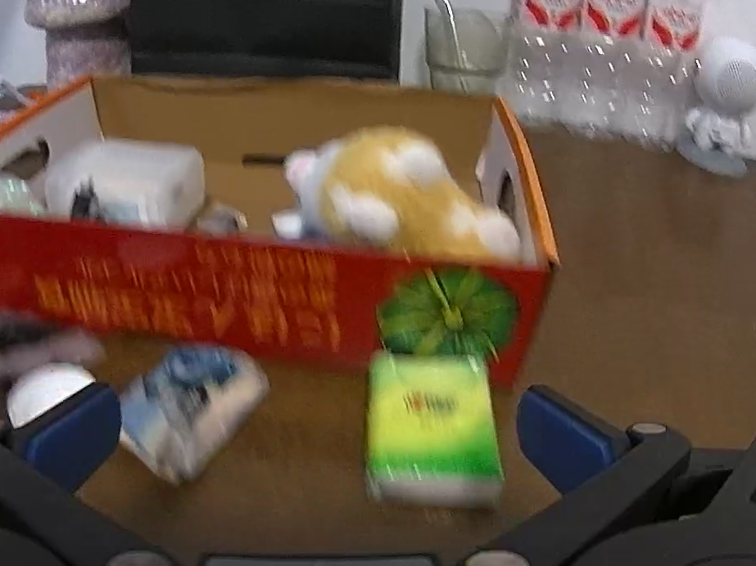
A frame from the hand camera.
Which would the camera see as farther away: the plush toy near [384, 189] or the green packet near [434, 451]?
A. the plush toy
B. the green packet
A
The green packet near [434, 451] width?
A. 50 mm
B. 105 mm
A
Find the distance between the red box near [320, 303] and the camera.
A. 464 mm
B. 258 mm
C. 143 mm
B
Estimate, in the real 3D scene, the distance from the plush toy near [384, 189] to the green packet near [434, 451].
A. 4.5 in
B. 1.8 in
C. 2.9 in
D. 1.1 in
A
